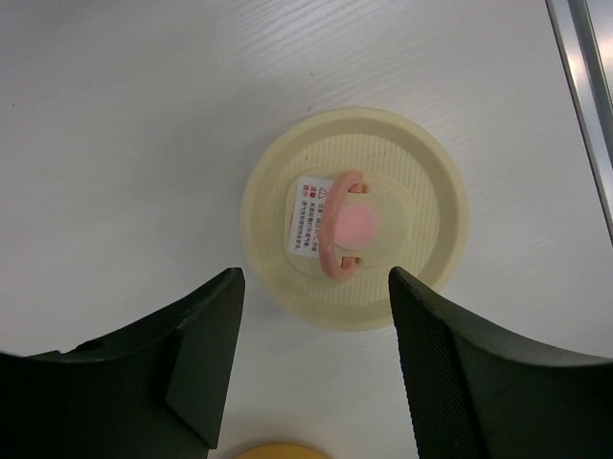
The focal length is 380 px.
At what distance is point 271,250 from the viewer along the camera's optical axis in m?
0.191

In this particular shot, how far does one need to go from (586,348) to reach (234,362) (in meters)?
0.261

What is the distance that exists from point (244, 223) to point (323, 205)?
0.133ft

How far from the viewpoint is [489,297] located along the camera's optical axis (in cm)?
26.4

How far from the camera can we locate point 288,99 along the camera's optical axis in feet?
0.773

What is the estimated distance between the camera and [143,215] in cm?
25.2

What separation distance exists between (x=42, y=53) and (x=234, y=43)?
0.391 feet

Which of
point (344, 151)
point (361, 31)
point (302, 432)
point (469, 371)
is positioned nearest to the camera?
point (469, 371)

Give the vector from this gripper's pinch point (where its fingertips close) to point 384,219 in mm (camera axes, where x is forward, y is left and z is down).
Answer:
(37, -35, -24)

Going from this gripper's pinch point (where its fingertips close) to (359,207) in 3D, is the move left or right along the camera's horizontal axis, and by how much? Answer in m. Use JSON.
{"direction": "right", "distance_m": 0.023}

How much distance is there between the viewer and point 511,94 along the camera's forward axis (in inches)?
9.25

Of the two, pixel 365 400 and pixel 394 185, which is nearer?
pixel 394 185

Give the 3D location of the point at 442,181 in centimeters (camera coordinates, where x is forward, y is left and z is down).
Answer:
(18.4, -6.5, -2.4)

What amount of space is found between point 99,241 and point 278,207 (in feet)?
0.486

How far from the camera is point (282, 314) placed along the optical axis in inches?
10.51

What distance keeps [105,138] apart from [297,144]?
14.1 centimetres

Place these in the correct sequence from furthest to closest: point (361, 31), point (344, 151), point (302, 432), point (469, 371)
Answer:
point (302, 432)
point (361, 31)
point (344, 151)
point (469, 371)

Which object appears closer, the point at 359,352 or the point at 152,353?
the point at 152,353

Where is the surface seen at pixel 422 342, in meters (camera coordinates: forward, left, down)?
(0.105, -0.031, 0.032)

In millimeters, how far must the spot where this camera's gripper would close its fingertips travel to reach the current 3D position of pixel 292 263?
43

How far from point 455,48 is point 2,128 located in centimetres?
29.3

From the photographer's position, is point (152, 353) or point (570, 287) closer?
point (152, 353)

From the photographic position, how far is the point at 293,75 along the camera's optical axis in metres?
0.233

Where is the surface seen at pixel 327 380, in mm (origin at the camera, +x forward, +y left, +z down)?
(279, -12, 112)

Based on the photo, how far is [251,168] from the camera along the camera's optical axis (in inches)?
9.64

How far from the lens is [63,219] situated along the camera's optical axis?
25.2 cm

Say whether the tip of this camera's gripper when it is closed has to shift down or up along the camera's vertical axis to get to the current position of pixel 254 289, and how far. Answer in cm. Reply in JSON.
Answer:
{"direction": "down", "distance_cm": 2.2}
